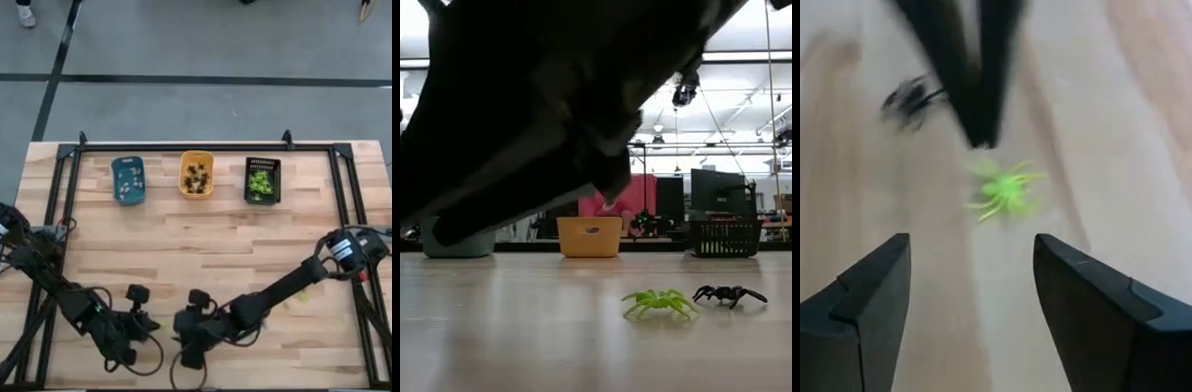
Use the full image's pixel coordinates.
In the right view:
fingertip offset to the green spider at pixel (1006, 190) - 1.5 cm to the right / 0.4 cm up / 4.8 cm forward
